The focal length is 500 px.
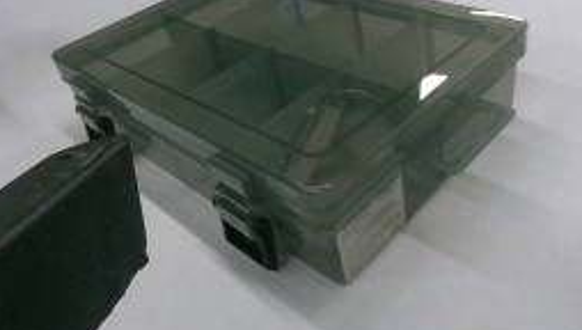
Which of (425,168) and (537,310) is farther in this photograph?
(425,168)

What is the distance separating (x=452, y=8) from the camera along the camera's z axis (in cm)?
23.0

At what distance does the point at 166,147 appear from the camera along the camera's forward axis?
0.740 ft

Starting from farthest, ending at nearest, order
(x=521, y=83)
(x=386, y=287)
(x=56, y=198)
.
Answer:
1. (x=521, y=83)
2. (x=386, y=287)
3. (x=56, y=198)

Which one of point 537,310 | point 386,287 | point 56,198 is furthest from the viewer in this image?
point 386,287

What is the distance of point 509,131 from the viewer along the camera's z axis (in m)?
0.224

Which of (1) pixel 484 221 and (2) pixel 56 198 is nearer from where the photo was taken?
(2) pixel 56 198

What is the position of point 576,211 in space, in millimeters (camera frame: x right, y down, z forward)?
(110, 18, 180)

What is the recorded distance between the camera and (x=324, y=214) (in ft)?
0.510

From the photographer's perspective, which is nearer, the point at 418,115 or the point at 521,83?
the point at 418,115

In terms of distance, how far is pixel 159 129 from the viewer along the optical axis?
21.6 cm

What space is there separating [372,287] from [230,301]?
0.169 feet

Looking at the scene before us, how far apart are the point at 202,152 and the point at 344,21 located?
116mm

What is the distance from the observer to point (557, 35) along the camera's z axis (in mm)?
277

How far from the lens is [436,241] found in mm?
186

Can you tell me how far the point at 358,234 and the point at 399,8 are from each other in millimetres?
132

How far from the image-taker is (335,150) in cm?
16.5

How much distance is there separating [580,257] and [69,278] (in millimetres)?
162

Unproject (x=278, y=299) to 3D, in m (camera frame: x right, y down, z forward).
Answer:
(-0.004, 0.048, 0.181)

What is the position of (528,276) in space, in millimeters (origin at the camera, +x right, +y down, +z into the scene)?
(83, 39, 165)

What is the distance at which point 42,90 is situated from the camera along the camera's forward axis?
351 millimetres

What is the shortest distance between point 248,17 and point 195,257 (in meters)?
0.138
